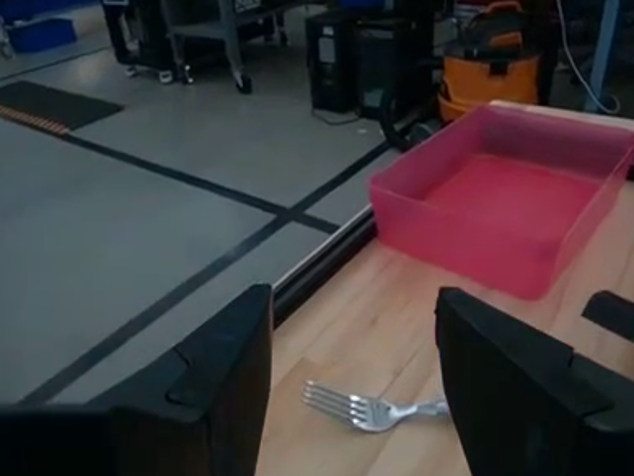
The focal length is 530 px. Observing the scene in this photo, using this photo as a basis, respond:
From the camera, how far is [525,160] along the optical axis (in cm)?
63.7

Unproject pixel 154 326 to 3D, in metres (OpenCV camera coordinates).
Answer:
(-0.519, 0.282, 1.687)

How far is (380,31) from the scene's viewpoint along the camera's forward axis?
2715 millimetres

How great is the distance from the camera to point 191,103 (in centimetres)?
341.1

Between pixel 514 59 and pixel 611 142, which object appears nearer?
pixel 611 142

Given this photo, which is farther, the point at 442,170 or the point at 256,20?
the point at 256,20

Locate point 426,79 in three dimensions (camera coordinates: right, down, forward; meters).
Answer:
(0.598, -0.872, 2.861)

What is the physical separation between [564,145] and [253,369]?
611 mm

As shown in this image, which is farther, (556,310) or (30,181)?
(30,181)

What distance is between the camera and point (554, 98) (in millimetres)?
2670

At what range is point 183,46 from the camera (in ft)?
12.267

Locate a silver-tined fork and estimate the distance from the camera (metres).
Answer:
[361,408], 0.372 metres

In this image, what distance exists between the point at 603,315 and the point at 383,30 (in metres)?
2.665

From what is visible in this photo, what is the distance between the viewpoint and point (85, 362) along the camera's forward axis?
158.0cm

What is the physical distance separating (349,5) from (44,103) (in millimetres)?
2193

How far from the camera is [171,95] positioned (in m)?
3.566

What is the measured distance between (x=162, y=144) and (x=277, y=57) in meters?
1.644

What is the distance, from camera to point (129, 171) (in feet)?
8.676
